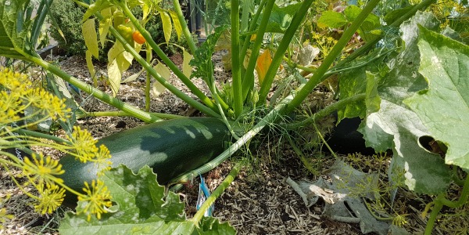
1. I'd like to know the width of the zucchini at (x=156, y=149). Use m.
0.13 metres.
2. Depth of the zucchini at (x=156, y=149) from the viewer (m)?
1.33 metres.
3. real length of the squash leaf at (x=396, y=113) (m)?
0.30 metres.
